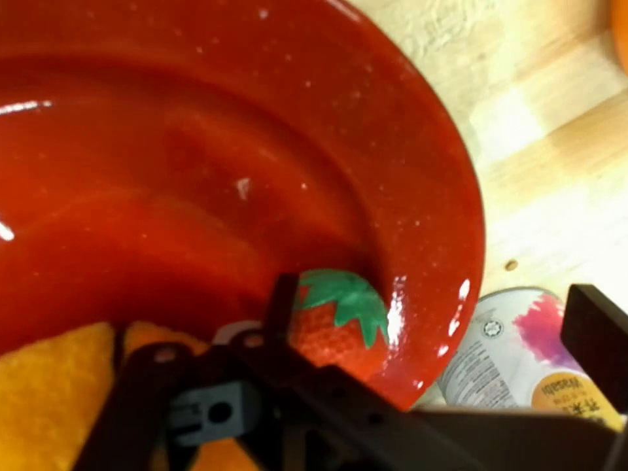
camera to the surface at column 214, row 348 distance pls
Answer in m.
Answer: It's 0.118 m away.
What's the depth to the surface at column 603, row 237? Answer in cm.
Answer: I'd say 19.7 cm.
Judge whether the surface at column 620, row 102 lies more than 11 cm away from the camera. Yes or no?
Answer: yes
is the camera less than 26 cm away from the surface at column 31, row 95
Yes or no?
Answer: yes
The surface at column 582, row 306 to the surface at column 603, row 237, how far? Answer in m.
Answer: I'd say 0.074 m.
